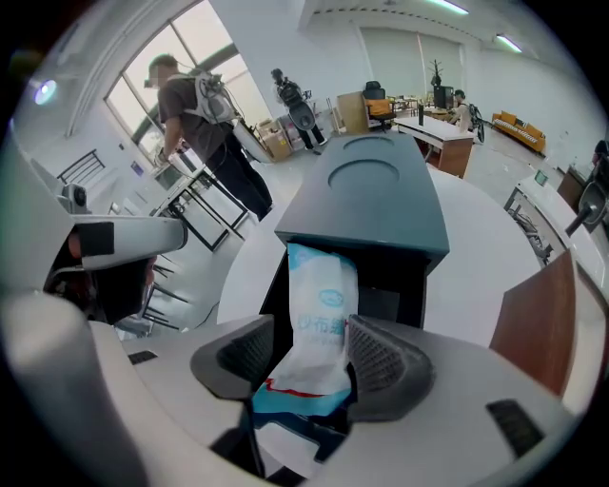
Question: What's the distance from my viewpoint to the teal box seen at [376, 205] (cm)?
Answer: That's 12.1 cm.

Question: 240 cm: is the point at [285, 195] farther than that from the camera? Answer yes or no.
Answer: no

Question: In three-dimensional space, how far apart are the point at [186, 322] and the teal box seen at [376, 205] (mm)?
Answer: They're about 1913 mm apart.

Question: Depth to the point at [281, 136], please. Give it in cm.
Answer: I'd estimate 232.5 cm.

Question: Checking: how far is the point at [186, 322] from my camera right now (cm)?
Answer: Roughly 117.4 cm from the viewpoint.

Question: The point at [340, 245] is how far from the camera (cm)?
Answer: Maybe 12.3 cm.

